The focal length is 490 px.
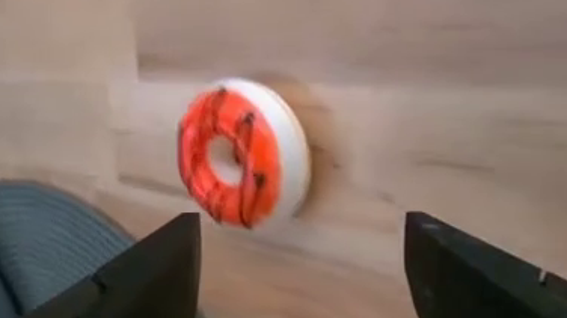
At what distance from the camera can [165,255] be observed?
81 mm

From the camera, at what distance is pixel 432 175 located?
0.153m

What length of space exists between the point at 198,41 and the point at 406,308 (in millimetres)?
124

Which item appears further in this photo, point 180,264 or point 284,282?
point 284,282

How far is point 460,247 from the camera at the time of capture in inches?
3.41

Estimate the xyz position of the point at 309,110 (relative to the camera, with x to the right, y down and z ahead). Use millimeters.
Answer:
(9, -17, 171)

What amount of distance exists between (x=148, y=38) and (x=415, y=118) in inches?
4.57

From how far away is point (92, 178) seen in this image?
244mm

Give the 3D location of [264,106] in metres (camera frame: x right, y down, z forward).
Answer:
(-0.006, -0.017, 0.157)

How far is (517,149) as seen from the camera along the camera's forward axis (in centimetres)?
13.8

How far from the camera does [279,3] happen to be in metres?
0.168

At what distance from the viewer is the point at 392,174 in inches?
6.31

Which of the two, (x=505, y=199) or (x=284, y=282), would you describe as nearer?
(x=505, y=199)

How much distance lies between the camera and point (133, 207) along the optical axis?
0.235m

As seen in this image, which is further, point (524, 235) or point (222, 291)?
point (222, 291)

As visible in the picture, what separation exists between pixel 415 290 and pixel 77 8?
19.3cm

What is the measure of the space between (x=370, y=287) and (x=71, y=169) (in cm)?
16.5
